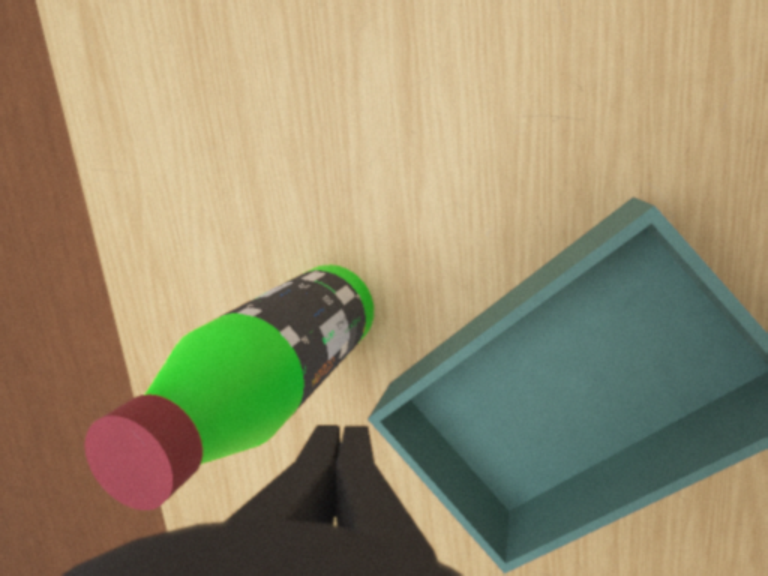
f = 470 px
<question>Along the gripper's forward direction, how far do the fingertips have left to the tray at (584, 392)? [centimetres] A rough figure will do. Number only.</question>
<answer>11</answer>
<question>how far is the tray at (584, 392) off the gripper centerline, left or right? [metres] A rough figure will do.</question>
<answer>0.11 right</answer>
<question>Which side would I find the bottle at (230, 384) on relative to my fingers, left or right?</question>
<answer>left</answer>
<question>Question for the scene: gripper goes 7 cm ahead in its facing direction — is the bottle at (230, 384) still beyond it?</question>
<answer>no</answer>
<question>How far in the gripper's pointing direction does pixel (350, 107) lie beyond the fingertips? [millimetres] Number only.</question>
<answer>123</answer>
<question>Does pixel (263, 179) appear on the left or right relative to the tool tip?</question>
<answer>left</answer>
